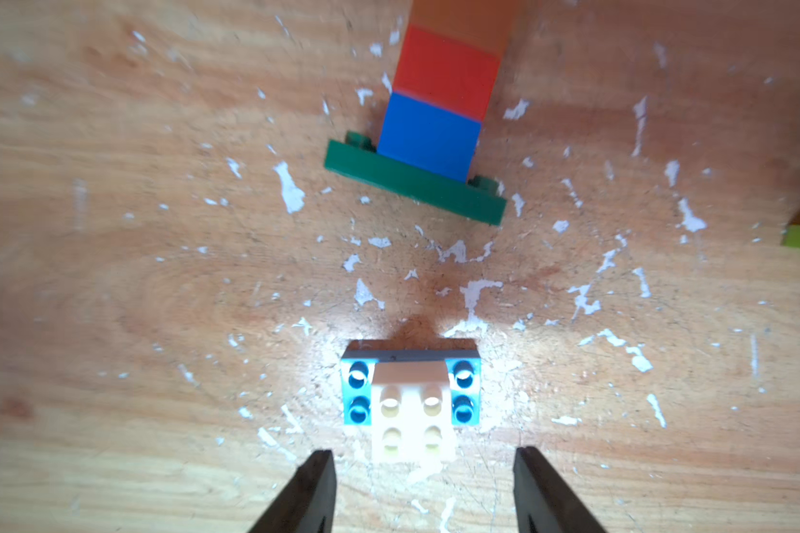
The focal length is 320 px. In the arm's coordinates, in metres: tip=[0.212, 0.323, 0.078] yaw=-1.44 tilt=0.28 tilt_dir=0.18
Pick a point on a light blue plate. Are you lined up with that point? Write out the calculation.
Light blue plate: pixel (358, 394)
Going straight down, the gripper lands at: (427, 406)
Error right in the picture ≈ -0.031 m
Error up in the picture ≈ -0.007 m (measured parallel to the ground, though from here the point appears above the landing spot)
Picture right, in the arm's axes = (cos(yaw), sin(yaw)) = (cos(-1.44), sin(-1.44)) = (0.130, -0.991)
Picture up, in the arm's axes = (-sin(yaw), cos(yaw)) = (0.991, 0.130)
Move = error right * picture right + error up * picture up = -0.031 * (0.130, -0.991) + (-0.007) * (0.991, 0.130) = (-0.011, 0.030) m
Goal = tip + move = (0.212, 0.323) + (-0.011, 0.030) = (0.201, 0.353) m
Distance to move = sqrt((-0.011)^2 + 0.030^2) = 0.032 m
Lined up (within 0.02 m)? 0.032 >= 0.02, so no
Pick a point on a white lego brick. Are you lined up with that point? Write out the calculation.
White lego brick: pixel (413, 420)
Going straight down, the gripper lands at: (427, 406)
Error right in the picture ≈ -0.005 m
Error up in the picture ≈ -0.006 m
Picture right, in the arm's axes = (cos(yaw), sin(yaw)) = (cos(-1.44), sin(-1.44)) = (0.130, -0.991)
Picture up, in the arm's axes = (-sin(yaw), cos(yaw)) = (0.991, 0.130)
Move = error right * picture right + error up * picture up = -0.005 * (0.130, -0.991) + (-0.006) * (0.991, 0.130) = (-0.007, 0.004) m
Goal = tip + move = (0.212, 0.323) + (-0.007, 0.004) = (0.205, 0.327) m
Distance to move = sqrt((-0.007)^2 + 0.004^2) = 0.008 m
Lined up (within 0.02 m)? 0.008 < 0.02, so yes
